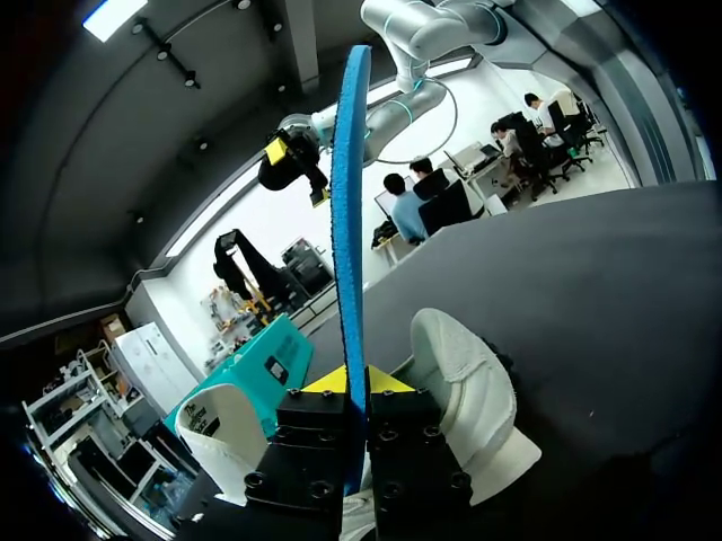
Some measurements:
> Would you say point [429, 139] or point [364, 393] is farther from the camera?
point [429, 139]
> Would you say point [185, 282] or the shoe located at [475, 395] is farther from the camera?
point [185, 282]
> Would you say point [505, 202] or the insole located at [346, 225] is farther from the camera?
point [505, 202]
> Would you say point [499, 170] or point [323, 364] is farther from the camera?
point [499, 170]
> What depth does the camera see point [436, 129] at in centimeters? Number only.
304
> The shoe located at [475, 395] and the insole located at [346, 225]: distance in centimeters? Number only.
9
